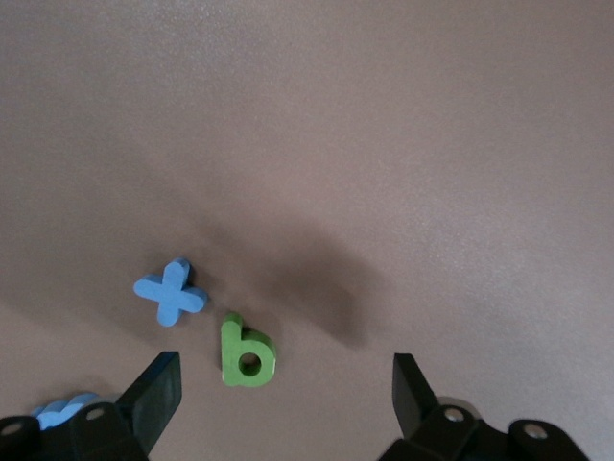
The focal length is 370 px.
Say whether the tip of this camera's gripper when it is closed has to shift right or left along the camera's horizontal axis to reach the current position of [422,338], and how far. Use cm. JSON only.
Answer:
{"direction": "right", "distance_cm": 6.2}

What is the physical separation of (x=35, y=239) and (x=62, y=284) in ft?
0.072

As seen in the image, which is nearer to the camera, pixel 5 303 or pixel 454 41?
pixel 454 41

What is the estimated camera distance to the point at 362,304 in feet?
0.546

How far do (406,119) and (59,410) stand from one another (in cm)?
19.9

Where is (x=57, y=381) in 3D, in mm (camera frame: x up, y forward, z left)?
(-69, 172, 118)

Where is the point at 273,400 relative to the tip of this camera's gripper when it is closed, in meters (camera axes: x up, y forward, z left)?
(-0.017, 0.013, 0.007)

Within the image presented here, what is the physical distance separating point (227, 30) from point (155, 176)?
64mm

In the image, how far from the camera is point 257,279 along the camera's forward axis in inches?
6.42

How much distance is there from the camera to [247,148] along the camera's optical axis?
0.150 metres

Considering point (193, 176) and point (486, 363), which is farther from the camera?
point (486, 363)

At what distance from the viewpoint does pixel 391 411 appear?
17.9 centimetres

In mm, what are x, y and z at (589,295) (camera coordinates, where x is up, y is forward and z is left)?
(-28, 168, -127)

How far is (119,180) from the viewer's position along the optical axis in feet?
0.500

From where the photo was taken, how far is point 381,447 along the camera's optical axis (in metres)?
0.184

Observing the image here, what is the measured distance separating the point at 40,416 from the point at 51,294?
0.184 ft

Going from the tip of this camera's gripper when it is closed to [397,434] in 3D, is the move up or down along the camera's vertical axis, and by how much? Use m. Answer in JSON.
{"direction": "down", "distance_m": 0.036}

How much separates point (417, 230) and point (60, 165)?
0.151 m

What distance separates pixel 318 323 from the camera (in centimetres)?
16.8

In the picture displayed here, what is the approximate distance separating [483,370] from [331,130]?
5.19 inches

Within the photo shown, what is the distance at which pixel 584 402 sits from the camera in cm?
18.0

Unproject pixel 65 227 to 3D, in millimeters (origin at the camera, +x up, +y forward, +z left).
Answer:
(3, 156, 104)

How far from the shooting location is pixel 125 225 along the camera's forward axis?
157 mm

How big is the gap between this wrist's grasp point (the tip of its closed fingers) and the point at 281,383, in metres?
0.014
